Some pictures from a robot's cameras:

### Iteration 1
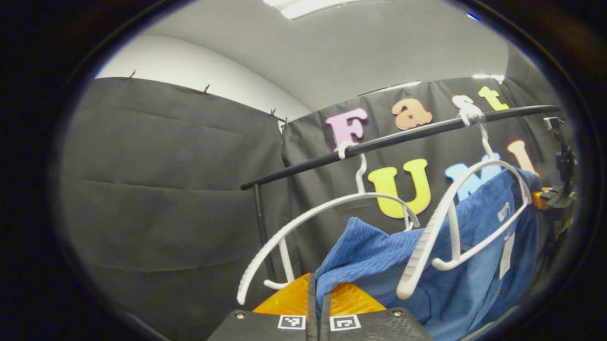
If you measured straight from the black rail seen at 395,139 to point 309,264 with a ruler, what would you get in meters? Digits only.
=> 0.912
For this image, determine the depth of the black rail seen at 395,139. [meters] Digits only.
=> 0.227
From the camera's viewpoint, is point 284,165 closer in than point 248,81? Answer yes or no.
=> Yes.
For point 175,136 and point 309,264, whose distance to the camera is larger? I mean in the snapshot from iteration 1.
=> point 309,264
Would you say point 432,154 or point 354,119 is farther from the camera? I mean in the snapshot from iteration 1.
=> point 354,119

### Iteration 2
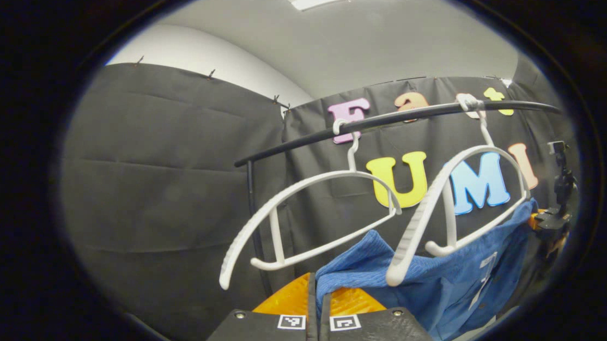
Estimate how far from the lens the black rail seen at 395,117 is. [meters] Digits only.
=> 0.219
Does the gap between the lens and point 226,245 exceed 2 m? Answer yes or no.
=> No.
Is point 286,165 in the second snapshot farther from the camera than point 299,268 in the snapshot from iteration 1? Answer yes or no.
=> Yes.
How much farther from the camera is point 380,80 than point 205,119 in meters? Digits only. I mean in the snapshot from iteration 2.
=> 1.437
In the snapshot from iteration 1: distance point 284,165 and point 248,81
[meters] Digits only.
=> 1.364
